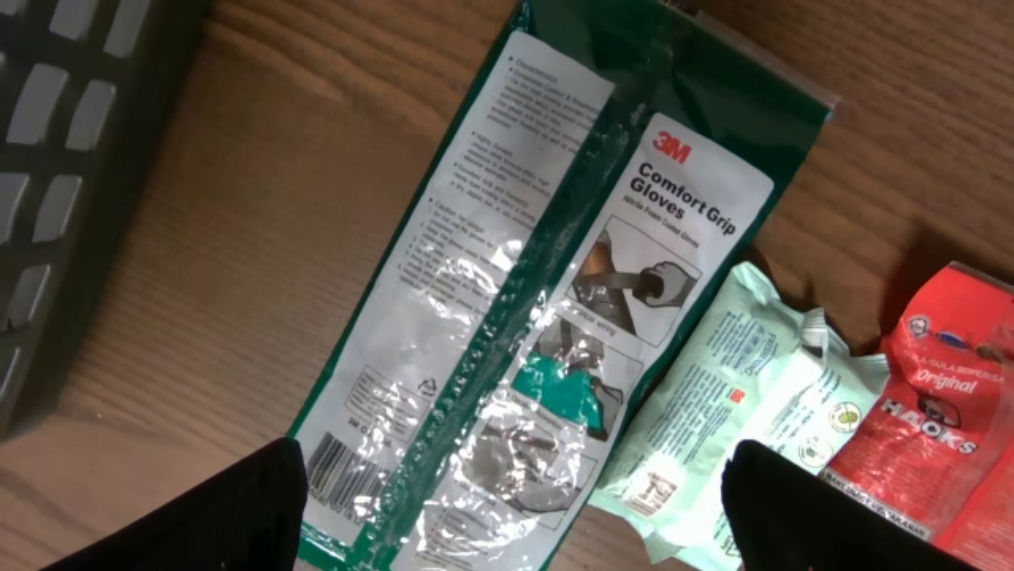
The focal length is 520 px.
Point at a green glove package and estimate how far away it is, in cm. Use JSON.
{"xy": [628, 143], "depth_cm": 21.1}
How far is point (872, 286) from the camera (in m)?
0.230
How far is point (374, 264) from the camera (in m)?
0.238
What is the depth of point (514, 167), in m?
0.217
